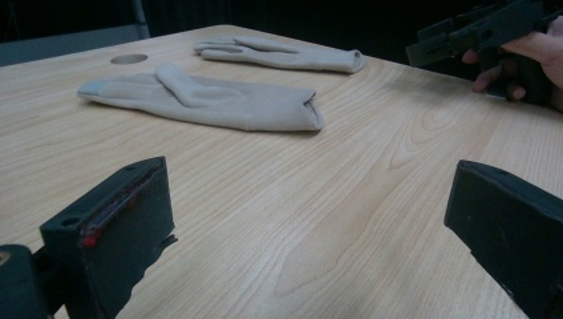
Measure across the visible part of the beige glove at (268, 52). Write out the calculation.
True span ≈ 24.2 cm
Opposite edges: (197, 43), (363, 65)
Span in the image = √((363 - 197)² + (65 - 43)²) = 167 px
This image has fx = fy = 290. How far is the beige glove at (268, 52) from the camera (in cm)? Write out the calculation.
Depth = focal length · true span / span in the image = 290 · 24.2 / 167 = 42.0 cm
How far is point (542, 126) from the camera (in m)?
0.267
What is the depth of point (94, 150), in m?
0.226
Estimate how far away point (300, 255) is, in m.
0.152
